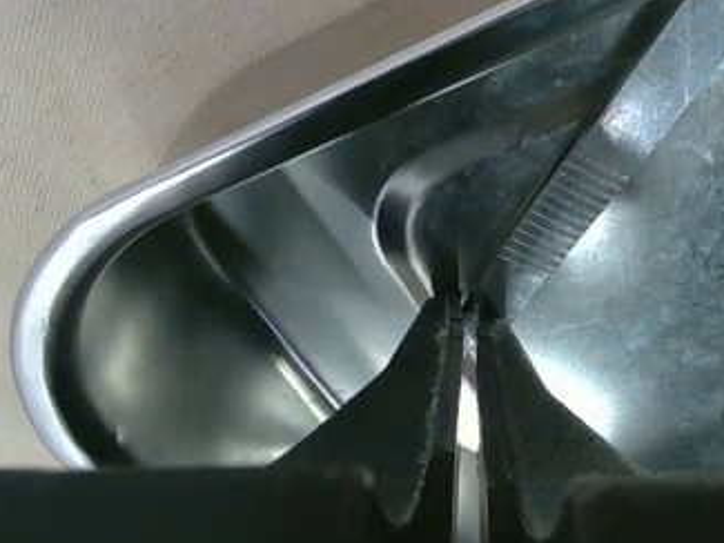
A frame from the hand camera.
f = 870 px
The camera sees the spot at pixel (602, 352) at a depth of 0.15 metres.
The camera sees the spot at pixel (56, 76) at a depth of 0.12 metres.
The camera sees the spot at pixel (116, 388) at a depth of 0.13 metres.
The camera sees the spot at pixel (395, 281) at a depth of 0.15 metres.
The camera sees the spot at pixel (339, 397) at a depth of 0.16 metres.
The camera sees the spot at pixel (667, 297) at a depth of 0.15 metres.
